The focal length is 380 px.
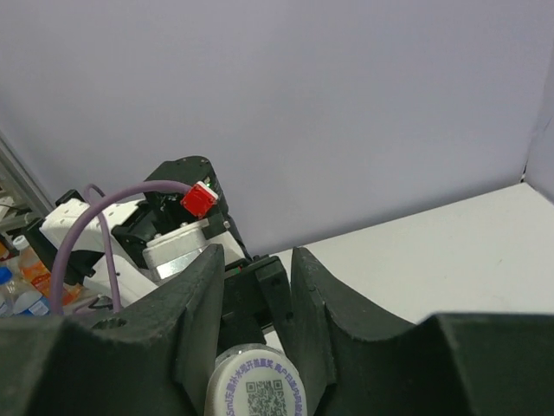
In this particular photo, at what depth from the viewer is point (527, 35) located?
0.710m

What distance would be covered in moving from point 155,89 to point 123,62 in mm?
64

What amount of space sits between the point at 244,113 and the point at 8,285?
579mm

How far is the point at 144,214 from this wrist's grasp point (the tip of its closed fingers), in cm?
31.6

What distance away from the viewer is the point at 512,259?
2.507ft

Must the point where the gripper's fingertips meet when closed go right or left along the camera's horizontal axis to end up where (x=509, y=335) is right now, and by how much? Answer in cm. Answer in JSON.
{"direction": "right", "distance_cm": 2.9}

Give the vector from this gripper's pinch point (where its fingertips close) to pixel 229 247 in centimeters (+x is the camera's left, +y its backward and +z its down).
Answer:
(2.8, -13.5, 1.2)

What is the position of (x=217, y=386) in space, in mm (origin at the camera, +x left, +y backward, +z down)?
(16, -100, 48)

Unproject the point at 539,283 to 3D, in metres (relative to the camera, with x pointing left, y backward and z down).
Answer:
(-0.492, -0.713, 0.142)

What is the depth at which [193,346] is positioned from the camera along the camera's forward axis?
8.0 cm

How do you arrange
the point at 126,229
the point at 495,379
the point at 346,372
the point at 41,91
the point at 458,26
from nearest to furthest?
1. the point at 495,379
2. the point at 346,372
3. the point at 126,229
4. the point at 41,91
5. the point at 458,26

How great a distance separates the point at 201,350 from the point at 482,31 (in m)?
0.800

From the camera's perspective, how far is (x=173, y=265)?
0.245m

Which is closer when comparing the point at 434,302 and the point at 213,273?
the point at 213,273

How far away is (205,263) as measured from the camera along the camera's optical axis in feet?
0.395

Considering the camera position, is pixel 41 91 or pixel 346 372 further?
pixel 41 91

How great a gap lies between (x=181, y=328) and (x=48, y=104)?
0.687m

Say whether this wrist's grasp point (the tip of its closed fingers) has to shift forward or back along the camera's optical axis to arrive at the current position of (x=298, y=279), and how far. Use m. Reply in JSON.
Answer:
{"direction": "back", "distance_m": 0.034}

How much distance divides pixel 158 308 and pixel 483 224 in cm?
90.7

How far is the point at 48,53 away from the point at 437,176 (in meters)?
0.807

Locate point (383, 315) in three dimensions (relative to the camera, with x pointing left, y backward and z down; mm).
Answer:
(-23, -83, 23)

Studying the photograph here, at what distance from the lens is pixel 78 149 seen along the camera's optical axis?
2.212 ft

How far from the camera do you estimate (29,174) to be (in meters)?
0.671

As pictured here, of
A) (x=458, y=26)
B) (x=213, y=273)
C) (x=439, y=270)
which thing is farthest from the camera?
(x=439, y=270)

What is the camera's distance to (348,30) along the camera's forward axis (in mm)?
641

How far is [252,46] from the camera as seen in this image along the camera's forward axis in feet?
2.054
